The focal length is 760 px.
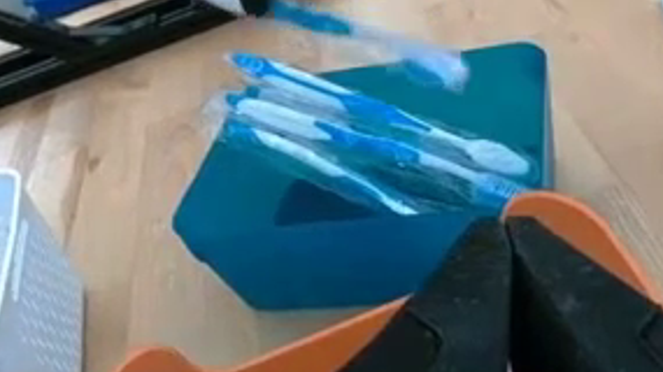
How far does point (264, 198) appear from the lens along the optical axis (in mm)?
431

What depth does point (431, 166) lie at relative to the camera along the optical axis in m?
0.372

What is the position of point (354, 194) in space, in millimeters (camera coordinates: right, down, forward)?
(13, 4, 392)

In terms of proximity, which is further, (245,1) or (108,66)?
(108,66)

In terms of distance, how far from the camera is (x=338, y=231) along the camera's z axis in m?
0.348

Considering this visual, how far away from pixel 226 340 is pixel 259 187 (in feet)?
0.272

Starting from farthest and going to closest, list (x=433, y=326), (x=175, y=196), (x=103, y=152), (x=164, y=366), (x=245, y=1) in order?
(x=103, y=152) → (x=175, y=196) → (x=245, y=1) → (x=164, y=366) → (x=433, y=326)

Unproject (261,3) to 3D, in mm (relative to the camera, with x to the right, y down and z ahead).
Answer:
(-36, -95, 394)

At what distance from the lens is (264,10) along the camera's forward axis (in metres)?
0.399

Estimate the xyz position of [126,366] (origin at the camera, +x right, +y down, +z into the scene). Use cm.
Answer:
(-7.7, 6.8, 30.9)

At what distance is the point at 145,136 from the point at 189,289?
184 mm

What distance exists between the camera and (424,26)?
0.576 m

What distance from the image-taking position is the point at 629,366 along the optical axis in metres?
0.062

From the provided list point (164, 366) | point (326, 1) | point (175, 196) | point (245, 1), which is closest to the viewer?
point (164, 366)

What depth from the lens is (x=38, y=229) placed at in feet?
1.358

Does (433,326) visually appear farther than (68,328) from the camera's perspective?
No

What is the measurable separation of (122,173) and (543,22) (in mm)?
324

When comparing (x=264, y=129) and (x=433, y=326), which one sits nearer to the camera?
(x=433, y=326)

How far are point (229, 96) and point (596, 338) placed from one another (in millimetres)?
386

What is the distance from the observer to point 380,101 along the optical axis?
0.403 meters

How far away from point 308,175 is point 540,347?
0.330 meters

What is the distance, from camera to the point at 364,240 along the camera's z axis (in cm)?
35.0

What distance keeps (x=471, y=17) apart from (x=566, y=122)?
15.7 cm
